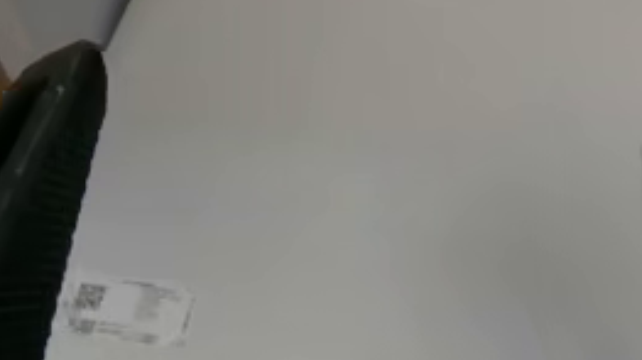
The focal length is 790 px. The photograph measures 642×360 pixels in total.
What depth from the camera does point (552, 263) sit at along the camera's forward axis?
1.534 feet

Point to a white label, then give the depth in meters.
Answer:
(131, 309), 0.469 meters

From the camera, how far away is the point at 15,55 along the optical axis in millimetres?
505

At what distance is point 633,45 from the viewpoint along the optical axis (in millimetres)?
563

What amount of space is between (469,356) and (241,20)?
0.309 meters

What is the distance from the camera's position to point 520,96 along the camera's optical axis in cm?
54.2

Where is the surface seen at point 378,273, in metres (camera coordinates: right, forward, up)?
(0.034, 0.472, -0.054)

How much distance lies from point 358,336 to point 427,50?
8.96 inches

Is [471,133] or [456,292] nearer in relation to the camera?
[456,292]

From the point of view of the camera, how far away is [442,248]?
0.478 metres

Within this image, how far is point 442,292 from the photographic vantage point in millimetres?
462

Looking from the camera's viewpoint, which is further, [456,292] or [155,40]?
[155,40]

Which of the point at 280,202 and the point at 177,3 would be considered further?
the point at 177,3

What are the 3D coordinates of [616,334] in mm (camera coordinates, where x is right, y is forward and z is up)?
(162, 440, -84)

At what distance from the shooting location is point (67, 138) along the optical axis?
0.345 ft

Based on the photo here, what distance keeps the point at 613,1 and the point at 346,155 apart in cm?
25.0

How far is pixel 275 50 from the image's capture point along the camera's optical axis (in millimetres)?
584
